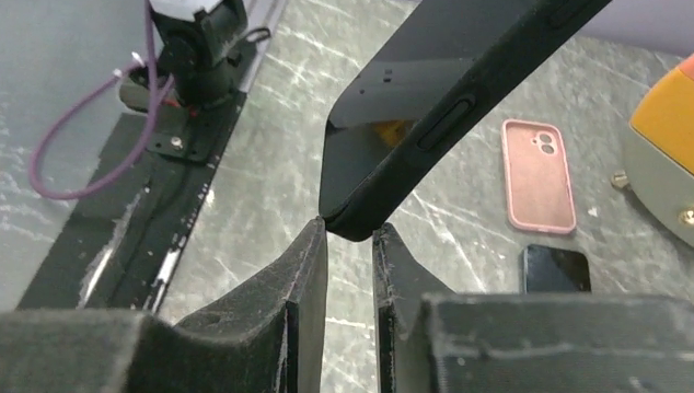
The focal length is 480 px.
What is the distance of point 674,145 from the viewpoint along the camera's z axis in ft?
1.496

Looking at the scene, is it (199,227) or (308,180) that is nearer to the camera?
(199,227)

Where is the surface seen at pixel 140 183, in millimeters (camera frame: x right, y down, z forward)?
(-218, -14, 514)

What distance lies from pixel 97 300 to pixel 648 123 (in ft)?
1.855

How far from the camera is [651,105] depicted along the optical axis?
0.456 metres

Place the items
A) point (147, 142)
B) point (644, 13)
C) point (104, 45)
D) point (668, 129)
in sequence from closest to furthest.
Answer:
point (668, 129) → point (147, 142) → point (104, 45) → point (644, 13)

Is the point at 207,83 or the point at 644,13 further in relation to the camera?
the point at 644,13

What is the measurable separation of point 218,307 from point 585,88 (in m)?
0.687

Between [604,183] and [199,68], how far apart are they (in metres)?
0.488

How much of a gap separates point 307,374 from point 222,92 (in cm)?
50.7

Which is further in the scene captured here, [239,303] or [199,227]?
[199,227]

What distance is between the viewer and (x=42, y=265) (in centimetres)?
46.2

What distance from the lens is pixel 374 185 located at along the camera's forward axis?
122 mm

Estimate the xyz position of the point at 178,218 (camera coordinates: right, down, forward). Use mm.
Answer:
(-173, 22, 500)

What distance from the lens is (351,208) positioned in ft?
0.425

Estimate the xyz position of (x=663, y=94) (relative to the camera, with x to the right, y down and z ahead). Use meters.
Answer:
(0.310, -0.099, 0.440)

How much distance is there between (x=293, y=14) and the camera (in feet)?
2.226

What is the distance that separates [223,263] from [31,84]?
13.20 inches

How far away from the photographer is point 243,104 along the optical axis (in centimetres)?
58.5

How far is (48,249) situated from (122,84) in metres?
0.210

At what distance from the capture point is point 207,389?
1.94 inches

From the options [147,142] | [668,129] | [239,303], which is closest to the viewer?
[239,303]

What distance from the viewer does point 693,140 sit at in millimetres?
440
